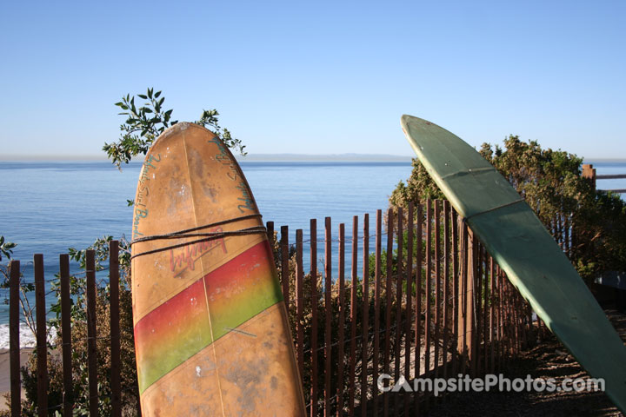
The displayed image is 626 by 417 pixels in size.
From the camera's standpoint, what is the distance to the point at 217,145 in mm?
3031

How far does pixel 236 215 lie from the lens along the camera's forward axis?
2.81 metres

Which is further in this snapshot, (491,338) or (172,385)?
(491,338)

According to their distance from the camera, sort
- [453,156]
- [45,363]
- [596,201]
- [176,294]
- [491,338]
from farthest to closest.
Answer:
[596,201], [491,338], [453,156], [176,294], [45,363]

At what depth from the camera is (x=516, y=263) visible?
3.52m

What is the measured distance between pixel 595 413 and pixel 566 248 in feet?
9.39

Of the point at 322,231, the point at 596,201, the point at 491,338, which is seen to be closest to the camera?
the point at 491,338

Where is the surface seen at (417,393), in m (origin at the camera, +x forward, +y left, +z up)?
(4.00, -0.84, -1.47)

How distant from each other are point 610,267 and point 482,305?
2959mm

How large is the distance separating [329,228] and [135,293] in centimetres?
120

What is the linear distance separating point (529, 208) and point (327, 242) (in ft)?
6.56

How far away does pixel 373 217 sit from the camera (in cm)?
2741

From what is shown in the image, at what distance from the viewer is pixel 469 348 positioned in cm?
462

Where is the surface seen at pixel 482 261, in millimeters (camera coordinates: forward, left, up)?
(4738, -1598, -497)

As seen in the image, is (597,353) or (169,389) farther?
(597,353)

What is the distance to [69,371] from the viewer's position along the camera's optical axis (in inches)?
92.0

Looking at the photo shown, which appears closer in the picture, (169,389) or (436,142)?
(169,389)

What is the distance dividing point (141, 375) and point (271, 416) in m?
0.75

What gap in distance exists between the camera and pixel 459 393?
4477 mm

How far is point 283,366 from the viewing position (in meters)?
2.49

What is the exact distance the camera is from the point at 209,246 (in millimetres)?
2750

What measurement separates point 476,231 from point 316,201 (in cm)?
3735

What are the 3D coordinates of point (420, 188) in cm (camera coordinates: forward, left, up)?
(678, -145, 28)
